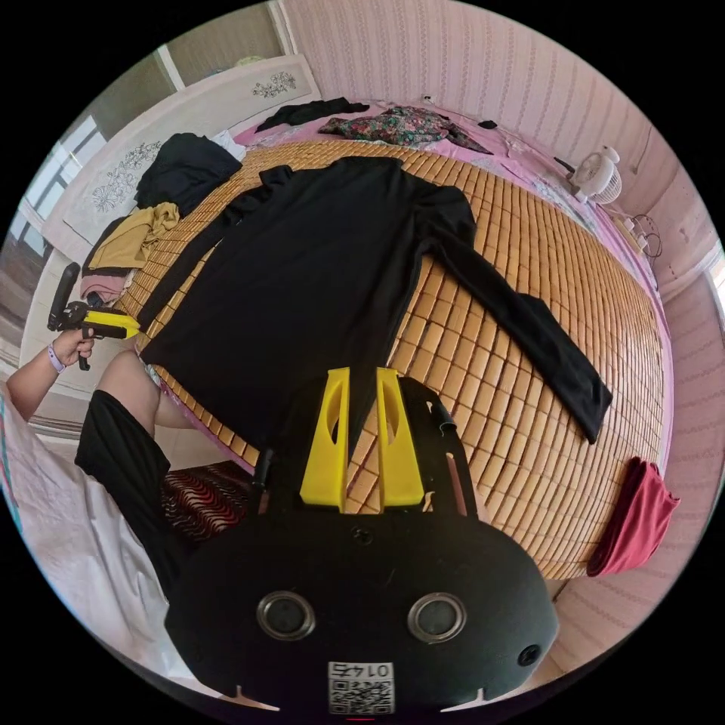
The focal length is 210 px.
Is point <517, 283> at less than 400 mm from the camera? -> yes
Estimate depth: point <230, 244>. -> I'd estimate 30.2 cm.
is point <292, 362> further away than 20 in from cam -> no
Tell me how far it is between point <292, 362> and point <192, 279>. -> My estimate is 29.8 cm.
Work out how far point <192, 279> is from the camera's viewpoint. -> About 30.4 cm.
